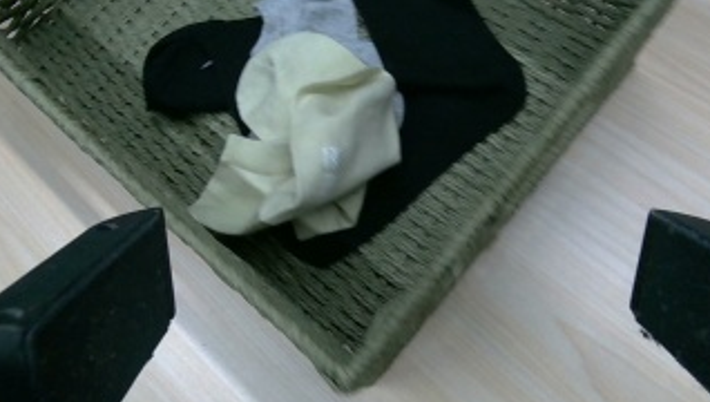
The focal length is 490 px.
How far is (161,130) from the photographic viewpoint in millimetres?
336

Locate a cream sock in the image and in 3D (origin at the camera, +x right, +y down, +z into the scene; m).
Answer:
[318, 137], at (-0.019, -0.034, 0.258)

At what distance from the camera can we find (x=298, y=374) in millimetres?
276

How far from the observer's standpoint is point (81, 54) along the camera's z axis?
0.369 m

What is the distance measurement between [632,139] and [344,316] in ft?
0.662

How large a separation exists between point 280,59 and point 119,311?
0.759ft

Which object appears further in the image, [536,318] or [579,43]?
[579,43]

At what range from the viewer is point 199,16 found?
363mm

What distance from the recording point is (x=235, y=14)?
0.359 m

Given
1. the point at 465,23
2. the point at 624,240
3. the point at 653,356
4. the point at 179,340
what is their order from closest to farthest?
the point at 653,356 < the point at 624,240 < the point at 179,340 < the point at 465,23

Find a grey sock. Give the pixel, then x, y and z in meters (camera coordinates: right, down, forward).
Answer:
(318,12), at (-0.025, -0.128, 0.326)

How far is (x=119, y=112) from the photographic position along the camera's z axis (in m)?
0.347

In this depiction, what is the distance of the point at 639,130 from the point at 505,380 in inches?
6.67

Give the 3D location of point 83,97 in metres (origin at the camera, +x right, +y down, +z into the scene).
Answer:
(-0.200, -0.077, 0.356)

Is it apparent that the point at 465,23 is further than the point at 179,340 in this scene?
Yes

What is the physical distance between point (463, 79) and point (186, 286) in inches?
8.45

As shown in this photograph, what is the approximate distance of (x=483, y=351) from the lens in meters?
0.265

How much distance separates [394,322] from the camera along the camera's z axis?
0.163 metres

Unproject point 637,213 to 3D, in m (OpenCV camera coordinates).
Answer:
(0.162, 0.007, 0.276)
